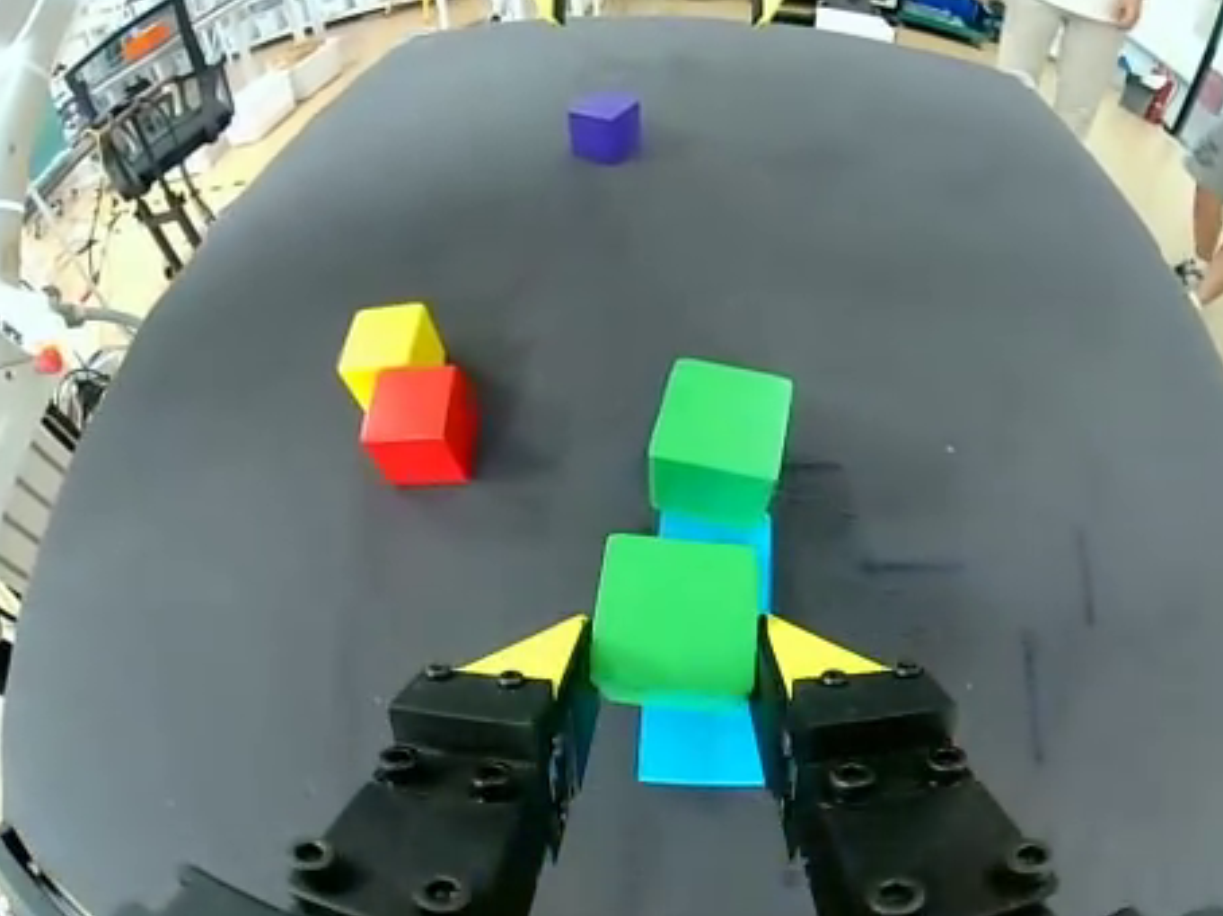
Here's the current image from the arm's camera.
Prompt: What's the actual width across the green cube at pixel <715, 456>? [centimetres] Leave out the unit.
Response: 2.9

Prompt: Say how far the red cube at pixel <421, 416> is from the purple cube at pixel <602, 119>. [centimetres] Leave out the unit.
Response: 20.0

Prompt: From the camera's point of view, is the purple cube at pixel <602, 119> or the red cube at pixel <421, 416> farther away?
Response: purple cube

